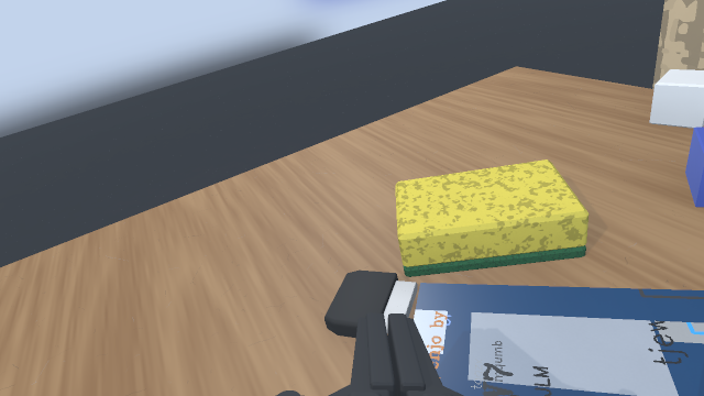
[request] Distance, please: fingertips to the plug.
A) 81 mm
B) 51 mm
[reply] A
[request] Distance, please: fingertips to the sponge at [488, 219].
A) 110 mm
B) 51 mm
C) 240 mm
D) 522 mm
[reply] A
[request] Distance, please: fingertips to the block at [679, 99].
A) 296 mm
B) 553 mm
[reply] A
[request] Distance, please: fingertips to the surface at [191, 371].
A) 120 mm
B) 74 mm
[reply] A
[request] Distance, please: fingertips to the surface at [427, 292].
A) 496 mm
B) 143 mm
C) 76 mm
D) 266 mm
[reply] C
